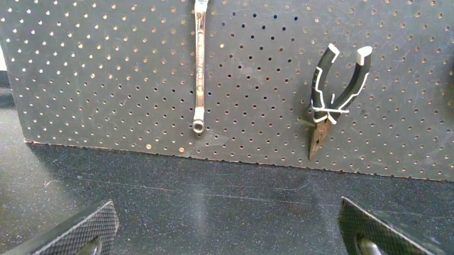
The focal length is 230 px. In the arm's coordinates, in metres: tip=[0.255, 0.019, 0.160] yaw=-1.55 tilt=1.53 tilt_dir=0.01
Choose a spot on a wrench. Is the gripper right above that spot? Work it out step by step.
Wrench: at (200, 67)
Going straight down, the gripper lands: below the picture
Error right in the picture ~ -0.043 m
Error up in the picture ~ 0.238 m
Picture right, in the arm's axes = (cos(yaw), sin(yaw)) = (cos(-1.55), sin(-1.55)) = (0.021, -1.000)
Picture up, in the arm's axes = (-sin(yaw), cos(yaw)) = (1.000, 0.021)
Move = error right * picture right + error up * picture up = -0.043 * (0.021, -1.000) + 0.238 * (1.000, 0.021) = (0.237, 0.048) m
Goal = tip + move = (0.255, 0.019) + (0.237, 0.048) = (0.492, 0.067) m
Length of the move = sqrt(0.237**2 + 0.048**2) = 0.242 m
Lined up (within 0.02 m)? 0.242 >= 0.02, so no
